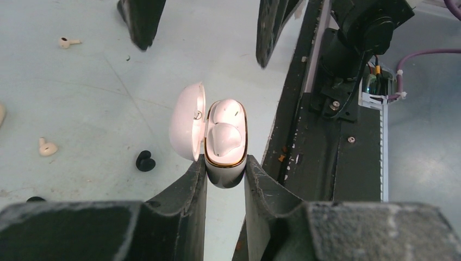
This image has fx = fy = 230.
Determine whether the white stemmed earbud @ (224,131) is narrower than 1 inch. yes
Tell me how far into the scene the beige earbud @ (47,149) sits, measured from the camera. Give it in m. Roughly 0.279 meters.
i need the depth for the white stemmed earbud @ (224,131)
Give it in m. Its depth is about 0.118 meters.
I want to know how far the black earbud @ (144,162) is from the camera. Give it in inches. It's roughly 11.1 inches from the lens.
